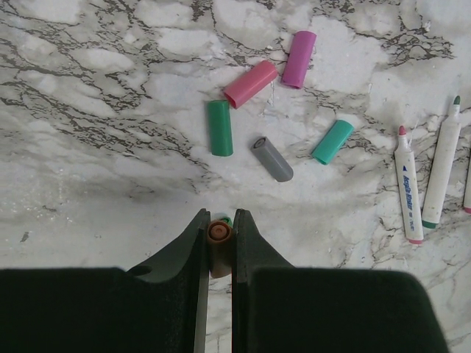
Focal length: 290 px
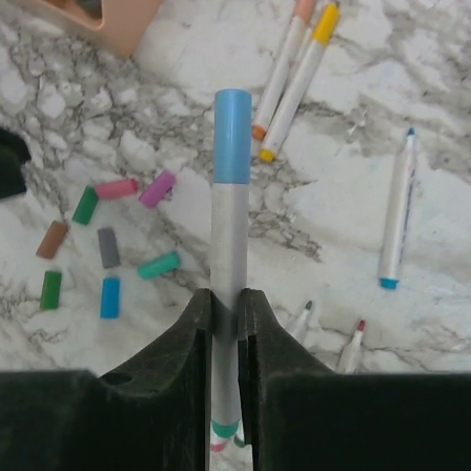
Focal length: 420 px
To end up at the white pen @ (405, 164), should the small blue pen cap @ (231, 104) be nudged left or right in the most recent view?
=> right
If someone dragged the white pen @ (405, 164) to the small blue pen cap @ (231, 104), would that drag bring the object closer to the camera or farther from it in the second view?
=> closer
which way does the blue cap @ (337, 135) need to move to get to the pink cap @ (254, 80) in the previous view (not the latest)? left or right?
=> left
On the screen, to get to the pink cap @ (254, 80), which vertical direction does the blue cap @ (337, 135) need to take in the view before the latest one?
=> up
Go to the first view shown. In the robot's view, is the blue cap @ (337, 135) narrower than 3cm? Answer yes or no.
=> yes
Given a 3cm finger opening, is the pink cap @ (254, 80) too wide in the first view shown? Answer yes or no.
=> no
